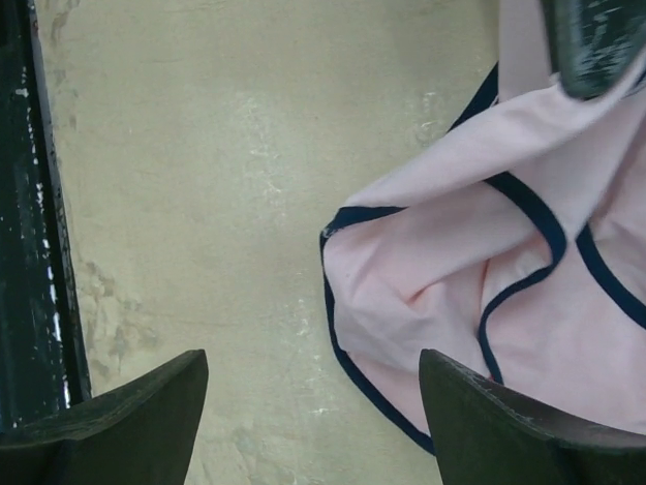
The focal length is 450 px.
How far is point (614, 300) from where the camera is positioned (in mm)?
207

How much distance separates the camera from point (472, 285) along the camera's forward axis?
22.2cm

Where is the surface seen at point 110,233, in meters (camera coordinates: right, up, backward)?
(-0.140, 0.006, -0.291)

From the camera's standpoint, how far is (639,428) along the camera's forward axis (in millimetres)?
204

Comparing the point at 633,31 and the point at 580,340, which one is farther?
the point at 580,340

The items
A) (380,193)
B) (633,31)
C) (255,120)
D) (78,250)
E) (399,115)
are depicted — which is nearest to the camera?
(633,31)

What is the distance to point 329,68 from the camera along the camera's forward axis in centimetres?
25.5

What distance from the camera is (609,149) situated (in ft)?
0.634

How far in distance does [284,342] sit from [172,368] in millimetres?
141

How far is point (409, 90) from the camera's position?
24.2 centimetres

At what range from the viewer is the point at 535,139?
0.143 meters

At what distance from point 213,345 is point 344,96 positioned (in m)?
0.163

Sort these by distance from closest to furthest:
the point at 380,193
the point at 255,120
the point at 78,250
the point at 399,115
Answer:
the point at 380,193 < the point at 399,115 < the point at 255,120 < the point at 78,250

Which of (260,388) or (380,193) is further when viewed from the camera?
(260,388)

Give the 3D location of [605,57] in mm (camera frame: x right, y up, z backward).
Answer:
(80, 52, -127)

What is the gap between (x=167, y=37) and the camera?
0.940 feet

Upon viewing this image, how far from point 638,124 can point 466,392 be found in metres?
0.164

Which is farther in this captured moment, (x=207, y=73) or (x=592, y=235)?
(x=207, y=73)

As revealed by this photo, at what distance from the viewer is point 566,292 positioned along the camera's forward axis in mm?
216

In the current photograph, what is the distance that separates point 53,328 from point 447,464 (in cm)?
27.8

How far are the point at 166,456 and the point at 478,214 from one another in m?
0.165

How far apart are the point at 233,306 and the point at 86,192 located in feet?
0.434

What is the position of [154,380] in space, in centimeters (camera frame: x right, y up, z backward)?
(-4.0, -3.3, -10.6)
